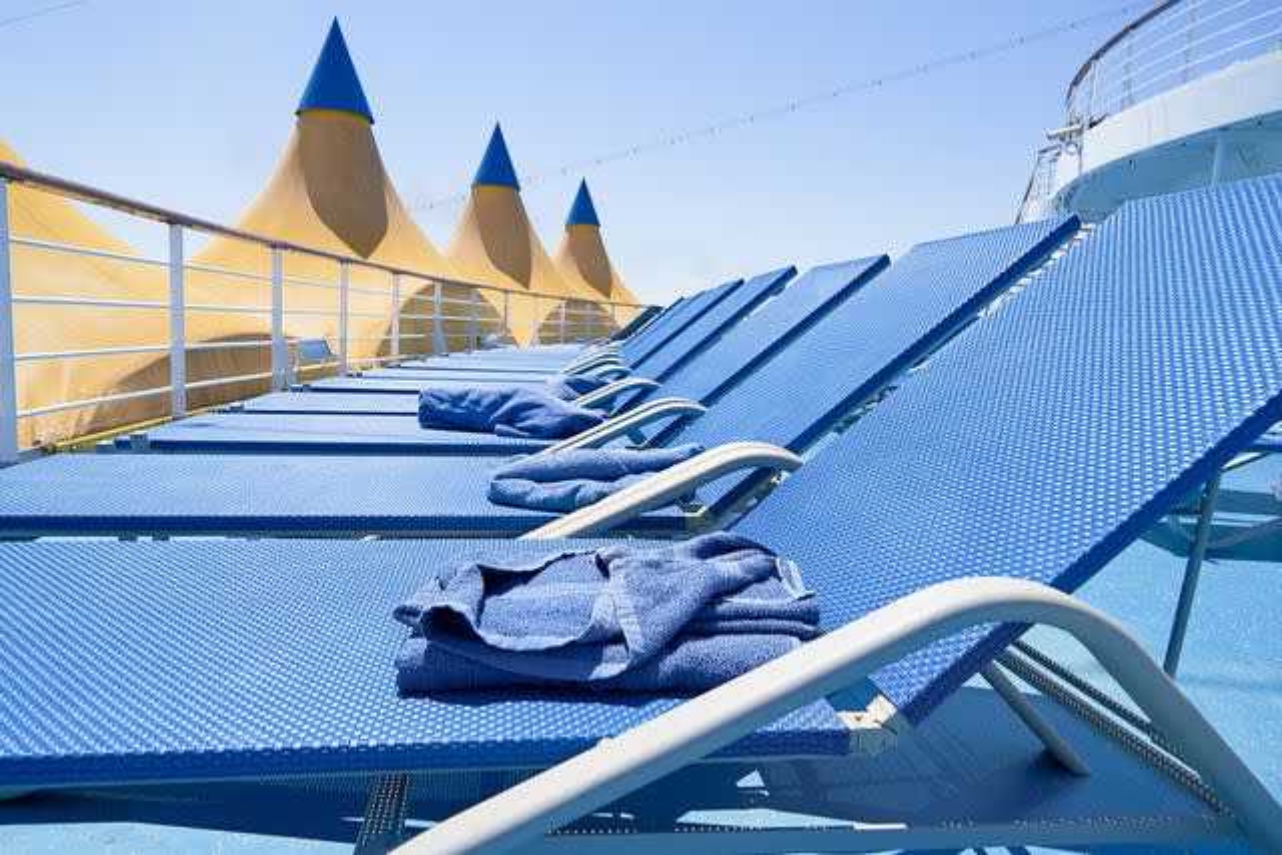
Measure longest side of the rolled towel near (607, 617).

0.43 m

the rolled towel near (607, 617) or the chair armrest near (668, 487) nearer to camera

the rolled towel

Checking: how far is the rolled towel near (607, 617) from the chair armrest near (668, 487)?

0.40 m

